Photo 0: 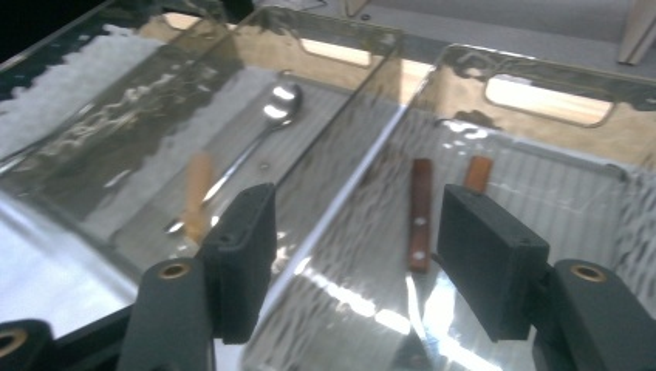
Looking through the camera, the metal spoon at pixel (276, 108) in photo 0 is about 32.6 cm away.
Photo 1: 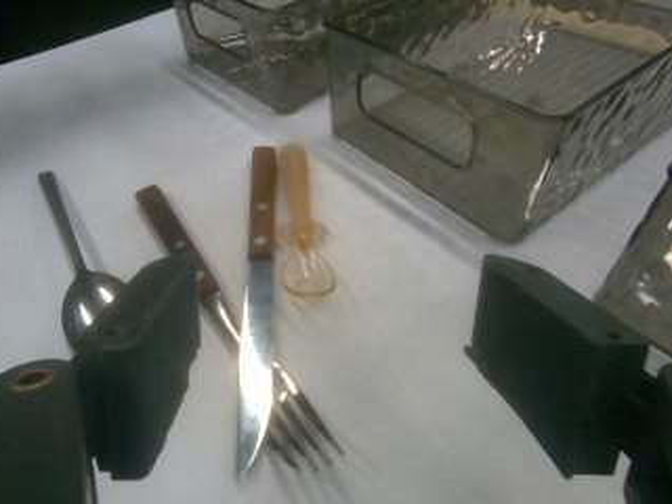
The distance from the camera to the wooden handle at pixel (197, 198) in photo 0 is 27.9 cm.
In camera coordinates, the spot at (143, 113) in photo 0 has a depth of 26.9 cm.
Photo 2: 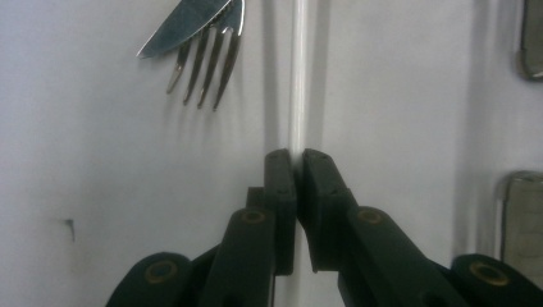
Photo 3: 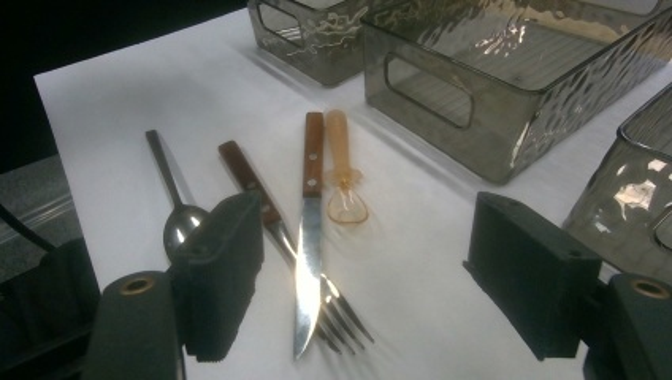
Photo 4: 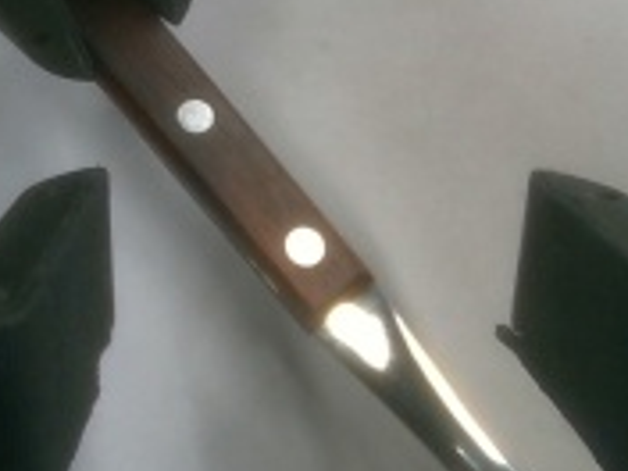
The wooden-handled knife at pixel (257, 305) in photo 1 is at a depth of 22.0 cm.
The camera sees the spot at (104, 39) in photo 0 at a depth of 40.2 cm.
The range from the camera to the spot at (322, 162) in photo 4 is 14.8 cm.
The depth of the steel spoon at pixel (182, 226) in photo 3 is 22.5 cm.
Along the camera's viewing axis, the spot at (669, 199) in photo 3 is 15.2 cm out.
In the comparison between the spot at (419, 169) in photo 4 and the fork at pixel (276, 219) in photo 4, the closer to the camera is the fork at pixel (276, 219) in photo 4.
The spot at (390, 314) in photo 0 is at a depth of 21.9 cm.
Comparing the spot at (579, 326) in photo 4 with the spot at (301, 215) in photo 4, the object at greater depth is the spot at (301, 215) in photo 4.
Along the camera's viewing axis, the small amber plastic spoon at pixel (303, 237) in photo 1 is 24.5 cm out.
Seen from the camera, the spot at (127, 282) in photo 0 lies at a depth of 25.9 cm.
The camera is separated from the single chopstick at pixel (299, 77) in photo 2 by 12.3 cm.
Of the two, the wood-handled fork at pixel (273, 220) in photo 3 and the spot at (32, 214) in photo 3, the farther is the spot at (32, 214) in photo 3.
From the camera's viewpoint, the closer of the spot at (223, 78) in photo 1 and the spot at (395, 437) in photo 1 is the spot at (395, 437) in photo 1.
